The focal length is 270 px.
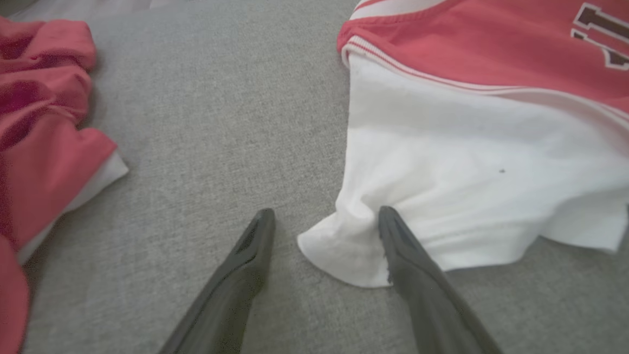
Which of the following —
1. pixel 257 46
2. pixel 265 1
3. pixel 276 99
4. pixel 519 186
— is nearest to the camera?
pixel 519 186

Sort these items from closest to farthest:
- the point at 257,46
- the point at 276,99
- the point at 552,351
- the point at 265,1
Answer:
the point at 552,351, the point at 276,99, the point at 257,46, the point at 265,1

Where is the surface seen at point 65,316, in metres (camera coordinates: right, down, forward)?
(-0.083, 0.046, 0.084)

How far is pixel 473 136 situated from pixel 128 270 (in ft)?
0.480

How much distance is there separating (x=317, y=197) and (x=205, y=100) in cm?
8.7

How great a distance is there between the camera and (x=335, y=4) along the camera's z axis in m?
0.223

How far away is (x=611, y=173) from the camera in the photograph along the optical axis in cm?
9.2

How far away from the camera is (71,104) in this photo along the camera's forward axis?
5.11 inches

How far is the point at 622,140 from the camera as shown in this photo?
9.9 centimetres

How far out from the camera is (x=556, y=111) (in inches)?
4.22

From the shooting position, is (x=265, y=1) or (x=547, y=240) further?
(x=265, y=1)

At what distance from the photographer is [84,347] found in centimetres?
7.9

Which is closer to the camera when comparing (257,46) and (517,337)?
(517,337)

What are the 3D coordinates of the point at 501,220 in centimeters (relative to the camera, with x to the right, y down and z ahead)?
(6.8, 1.6, 9.1)

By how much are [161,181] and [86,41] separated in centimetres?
13.5

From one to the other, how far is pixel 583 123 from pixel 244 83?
163mm

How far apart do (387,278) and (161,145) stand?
11.5cm

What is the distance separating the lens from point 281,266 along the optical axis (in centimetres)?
9.1

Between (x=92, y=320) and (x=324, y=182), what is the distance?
93 mm

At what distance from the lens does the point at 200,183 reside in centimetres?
11.2

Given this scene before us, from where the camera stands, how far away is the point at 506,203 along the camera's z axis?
0.309 ft

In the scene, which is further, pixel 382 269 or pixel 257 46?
pixel 257 46

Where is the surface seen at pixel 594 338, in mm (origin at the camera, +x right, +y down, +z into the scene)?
(94, 54, 77)
